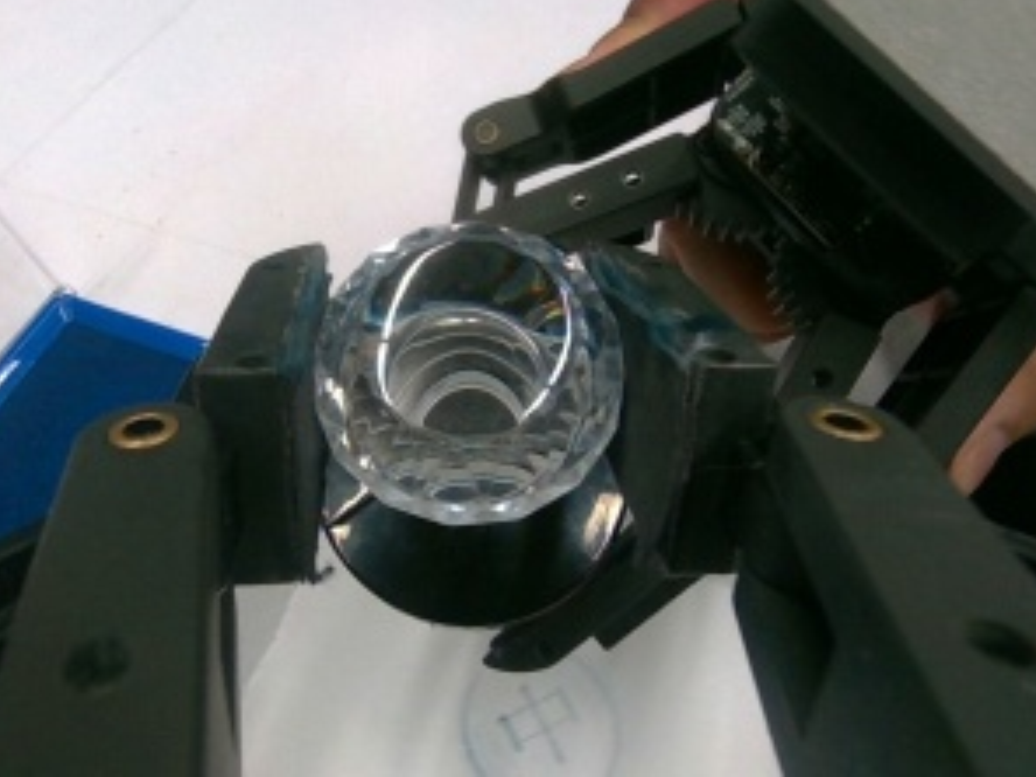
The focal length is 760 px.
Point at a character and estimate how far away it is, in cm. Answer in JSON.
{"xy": [547, 726], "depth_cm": 19.2}
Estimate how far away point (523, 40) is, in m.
0.391
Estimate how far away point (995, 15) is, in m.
0.074
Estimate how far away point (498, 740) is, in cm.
18.8
